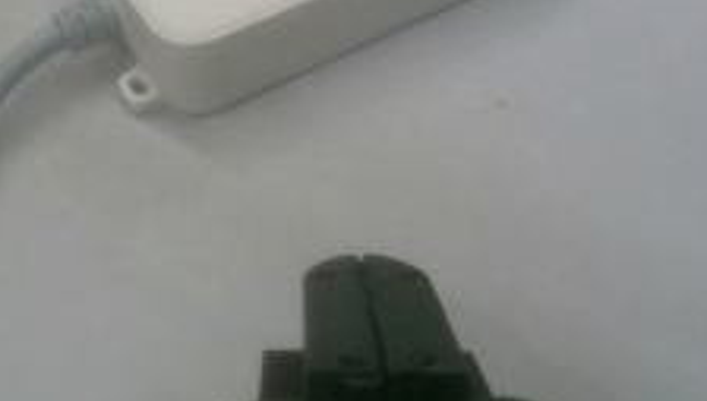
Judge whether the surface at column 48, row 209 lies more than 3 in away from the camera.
yes
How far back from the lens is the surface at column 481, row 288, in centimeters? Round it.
18 cm
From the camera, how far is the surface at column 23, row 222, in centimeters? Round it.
17 cm
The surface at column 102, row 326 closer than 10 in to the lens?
yes
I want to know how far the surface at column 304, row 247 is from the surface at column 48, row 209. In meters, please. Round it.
0.07 m
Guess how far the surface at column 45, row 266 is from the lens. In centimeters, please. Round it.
17 cm
